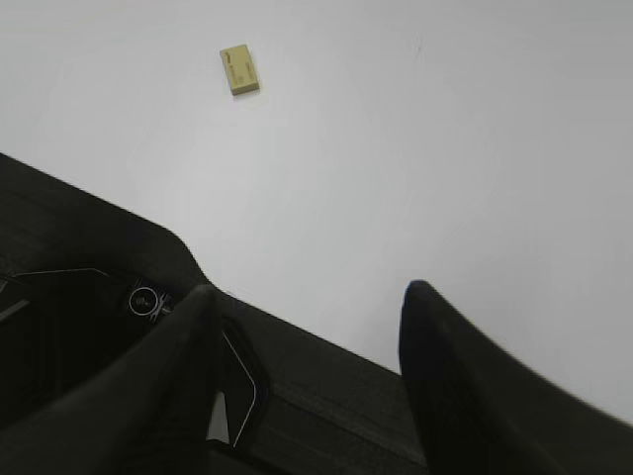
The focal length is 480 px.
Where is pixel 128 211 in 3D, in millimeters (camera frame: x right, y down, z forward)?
(-139, -6, 355)

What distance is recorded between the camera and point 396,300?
34.9 centimetres

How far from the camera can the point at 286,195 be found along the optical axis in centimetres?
35.9

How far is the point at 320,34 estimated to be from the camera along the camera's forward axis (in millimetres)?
380

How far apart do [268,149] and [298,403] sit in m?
0.829

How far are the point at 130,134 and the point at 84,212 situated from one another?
2.652 ft

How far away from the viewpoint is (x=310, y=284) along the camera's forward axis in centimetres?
34.9

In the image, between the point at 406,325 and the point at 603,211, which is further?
the point at 603,211

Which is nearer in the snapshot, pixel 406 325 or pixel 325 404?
pixel 406 325

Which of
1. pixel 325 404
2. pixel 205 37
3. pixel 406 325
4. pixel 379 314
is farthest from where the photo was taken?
pixel 325 404

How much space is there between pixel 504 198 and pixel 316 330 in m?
0.170

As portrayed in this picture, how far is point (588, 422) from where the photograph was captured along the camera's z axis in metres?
0.066

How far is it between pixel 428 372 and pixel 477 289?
27.0cm

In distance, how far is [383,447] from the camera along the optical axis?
105.8cm

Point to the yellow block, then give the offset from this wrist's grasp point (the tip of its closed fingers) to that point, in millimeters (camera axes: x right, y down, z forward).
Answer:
(238, 69), offset (-58, -136, 240)

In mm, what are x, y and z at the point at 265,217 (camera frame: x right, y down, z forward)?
(-39, -1, 356)

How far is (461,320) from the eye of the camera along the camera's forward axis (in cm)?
9.9

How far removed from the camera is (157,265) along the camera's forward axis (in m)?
1.067
